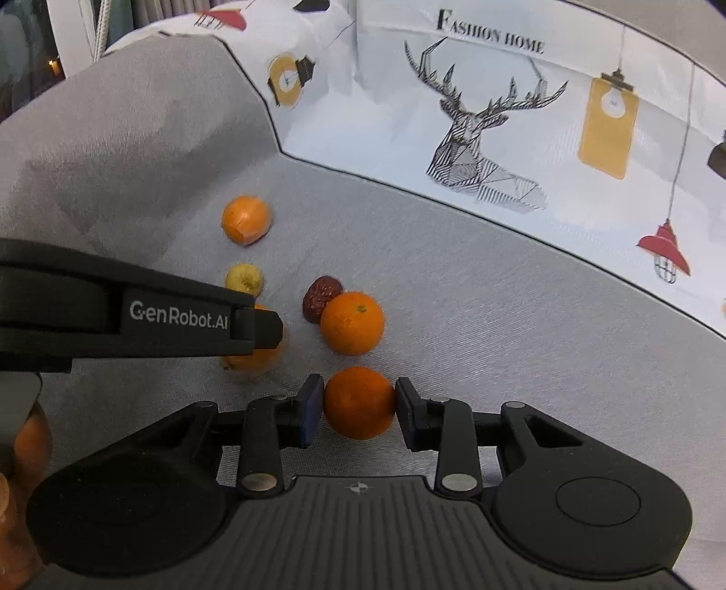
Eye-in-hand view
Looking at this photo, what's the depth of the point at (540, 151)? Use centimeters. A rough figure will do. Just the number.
30
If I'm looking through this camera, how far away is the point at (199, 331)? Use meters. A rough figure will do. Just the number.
0.08
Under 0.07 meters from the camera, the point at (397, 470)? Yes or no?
no
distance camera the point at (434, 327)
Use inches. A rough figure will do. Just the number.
9
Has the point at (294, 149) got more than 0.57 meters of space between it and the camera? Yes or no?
no
